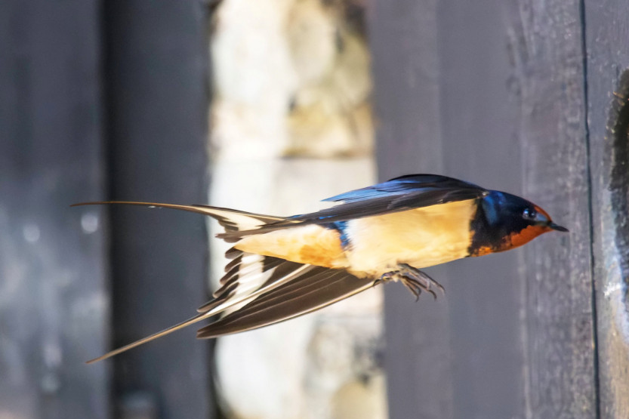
Which is more close to camera, the barn swallow at (352, 249) or the spot at pixel (571, 373)?
barn swallow at (352, 249)
I need to know which of the spot at pixel (508, 328) and the spot at pixel (567, 53) is farther from the camera.
spot at pixel (508, 328)
I want to know how far the spot at pixel (508, 157) is from the camera. In cm, please. Just the number.
64
Measure the straight-line distance from the barn swallow at (352, 249) to the spot at pixel (508, 157). In cm, please. Just the number.
23
